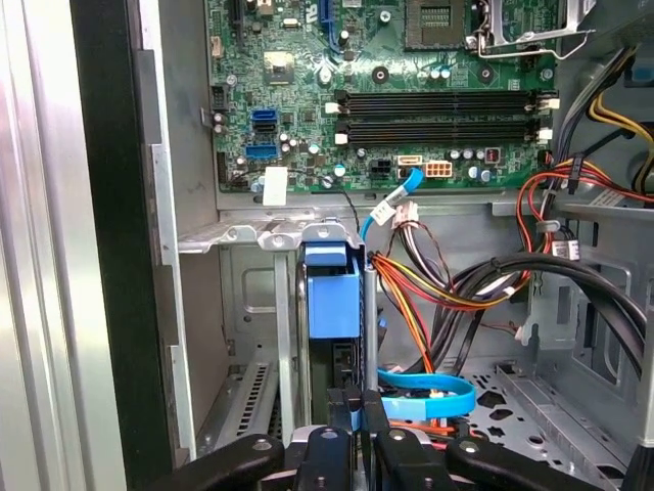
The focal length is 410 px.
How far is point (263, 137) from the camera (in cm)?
29.4
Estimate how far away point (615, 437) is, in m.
0.24
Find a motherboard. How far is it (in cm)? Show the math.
Pixel: (351, 94)
Edges: (212, 96), (555, 96)
Span in pixels = 555 - 212 = 343 px
Physical span: about 24.2 cm
Distance = focal length * physical span / span in pixels = 410 * 24.2 / 343 = 28.9 cm
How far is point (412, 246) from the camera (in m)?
0.30
